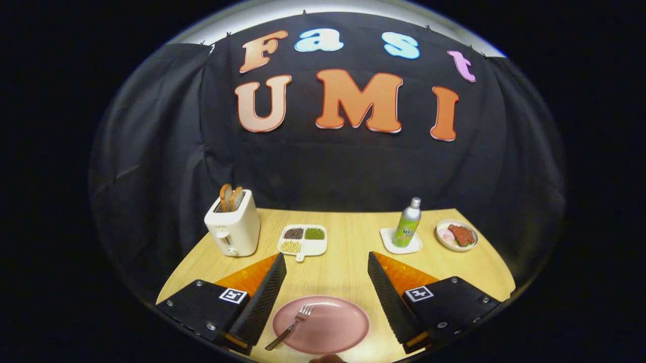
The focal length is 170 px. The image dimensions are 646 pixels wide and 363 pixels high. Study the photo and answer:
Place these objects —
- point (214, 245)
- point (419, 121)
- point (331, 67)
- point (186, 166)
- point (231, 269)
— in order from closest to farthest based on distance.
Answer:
point (231, 269)
point (214, 245)
point (331, 67)
point (419, 121)
point (186, 166)

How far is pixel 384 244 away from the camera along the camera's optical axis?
50.3 centimetres

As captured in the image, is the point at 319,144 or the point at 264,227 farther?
the point at 319,144

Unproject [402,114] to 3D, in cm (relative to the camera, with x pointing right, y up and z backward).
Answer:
(31.5, 35.2, -57.5)

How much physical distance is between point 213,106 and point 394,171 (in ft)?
3.220

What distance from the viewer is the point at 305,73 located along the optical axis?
1.728 feet

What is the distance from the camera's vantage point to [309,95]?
578 mm

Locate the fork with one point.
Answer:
[291,326]

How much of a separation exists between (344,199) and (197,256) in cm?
70.0

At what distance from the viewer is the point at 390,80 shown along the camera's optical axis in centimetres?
50.3

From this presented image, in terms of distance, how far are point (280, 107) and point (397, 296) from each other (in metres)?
0.760

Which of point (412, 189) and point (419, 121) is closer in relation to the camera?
point (419, 121)

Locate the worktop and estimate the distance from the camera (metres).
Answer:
(348, 252), 0.487 metres

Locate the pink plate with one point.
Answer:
[331,328]

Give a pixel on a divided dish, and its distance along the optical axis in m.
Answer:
(303, 240), 0.523 m

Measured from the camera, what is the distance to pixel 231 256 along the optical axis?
0.429 m

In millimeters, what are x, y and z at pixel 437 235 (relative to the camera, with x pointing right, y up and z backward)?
(413, -205, -498)

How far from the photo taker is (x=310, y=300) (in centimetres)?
29.3

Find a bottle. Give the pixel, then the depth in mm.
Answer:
(407, 223), 438 mm

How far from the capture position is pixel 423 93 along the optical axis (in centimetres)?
51.0

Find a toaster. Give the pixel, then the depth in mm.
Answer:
(233, 226), 374 mm

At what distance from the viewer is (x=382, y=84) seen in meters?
0.520

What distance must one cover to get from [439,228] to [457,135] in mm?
511
